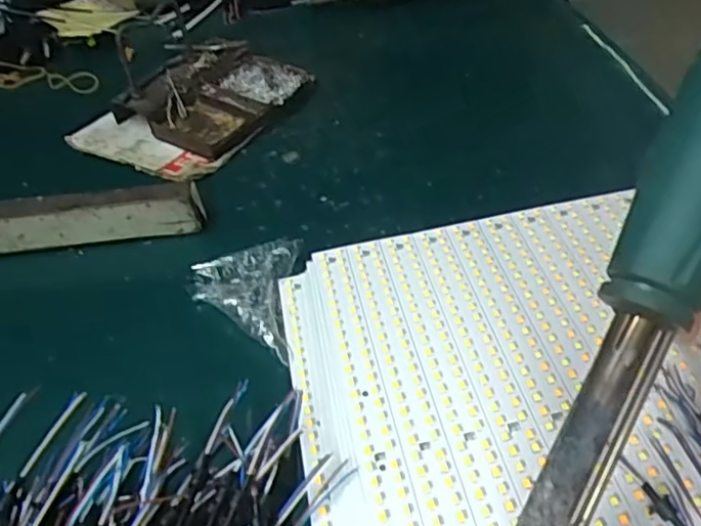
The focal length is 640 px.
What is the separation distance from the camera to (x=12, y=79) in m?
0.54

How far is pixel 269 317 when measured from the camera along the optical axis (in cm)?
32.4

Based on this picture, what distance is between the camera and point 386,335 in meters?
0.30

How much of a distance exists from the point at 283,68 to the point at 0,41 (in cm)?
29.5

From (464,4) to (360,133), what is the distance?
0.20m

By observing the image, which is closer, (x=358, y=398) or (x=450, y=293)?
(x=358, y=398)

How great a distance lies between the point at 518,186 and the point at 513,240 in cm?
6.6

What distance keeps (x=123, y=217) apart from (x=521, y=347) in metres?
0.23

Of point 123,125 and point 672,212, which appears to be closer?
point 672,212

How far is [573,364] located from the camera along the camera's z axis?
10.78 inches

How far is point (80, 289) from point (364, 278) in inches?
6.89

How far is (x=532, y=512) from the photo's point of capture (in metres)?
0.19

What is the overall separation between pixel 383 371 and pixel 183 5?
46.7cm

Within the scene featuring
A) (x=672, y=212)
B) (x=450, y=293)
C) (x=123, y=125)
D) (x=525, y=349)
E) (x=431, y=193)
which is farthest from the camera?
(x=123, y=125)

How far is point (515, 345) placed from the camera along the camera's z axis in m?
0.28

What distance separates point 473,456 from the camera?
0.25 m

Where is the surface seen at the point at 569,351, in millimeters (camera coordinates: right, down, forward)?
(95, 38, 278)

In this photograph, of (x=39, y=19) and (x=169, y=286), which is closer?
(x=169, y=286)

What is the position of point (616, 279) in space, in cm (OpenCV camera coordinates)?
(7.8, 0.5, 18.9)

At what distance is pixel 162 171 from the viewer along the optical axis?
428 mm

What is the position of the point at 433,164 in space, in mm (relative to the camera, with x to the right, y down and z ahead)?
(54, -65, 422)

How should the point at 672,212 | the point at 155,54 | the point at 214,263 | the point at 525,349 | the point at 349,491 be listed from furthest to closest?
1. the point at 155,54
2. the point at 214,263
3. the point at 525,349
4. the point at 349,491
5. the point at 672,212

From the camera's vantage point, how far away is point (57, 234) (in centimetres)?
37.5
